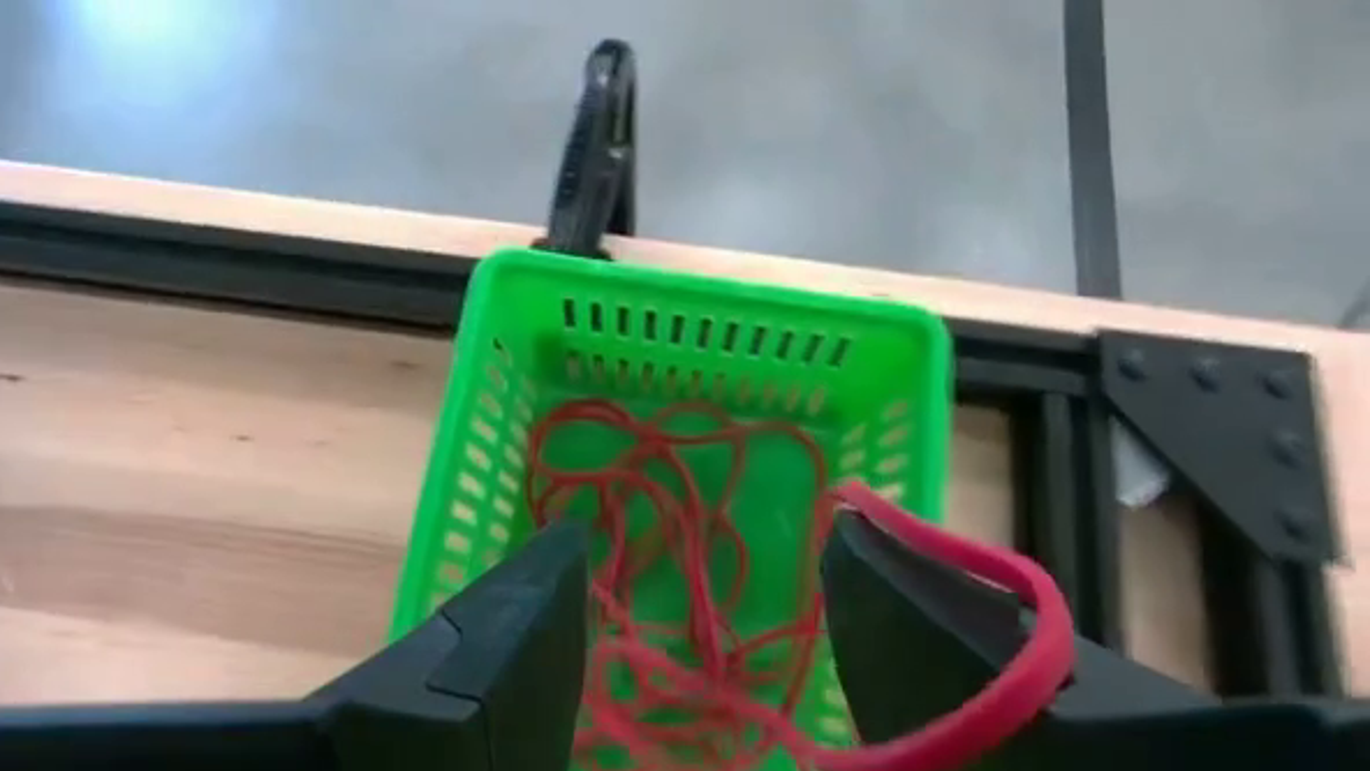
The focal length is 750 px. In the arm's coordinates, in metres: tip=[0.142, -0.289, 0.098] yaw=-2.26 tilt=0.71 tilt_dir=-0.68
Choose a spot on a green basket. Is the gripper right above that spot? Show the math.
Green basket: at (642, 336)
Where the gripper would land: (685, 615)
Gap right in the image: about -0.012 m
Gap up in the image: about 0.069 m
Image right, in the arm's axes = (cos(yaw), sin(yaw)) = (cos(-2.26), sin(-2.26)) = (-0.636, -0.772)
Image up, in the arm's axes = (-sin(yaw), cos(yaw)) = (0.772, -0.636)
Move = gap right * image right + gap up * image up = -0.012 * (-0.636, -0.772) + 0.069 * (0.772, -0.636) = (0.061, -0.035) m
New position = tip + move = (0.142, -0.289) + (0.061, -0.035) = (0.203, -0.324) m
Distance to move = sqrt(0.061^2 + (-0.035)^2) = 0.070 m
Lined up (within 0.02 m)? 0.070 >= 0.02, so no
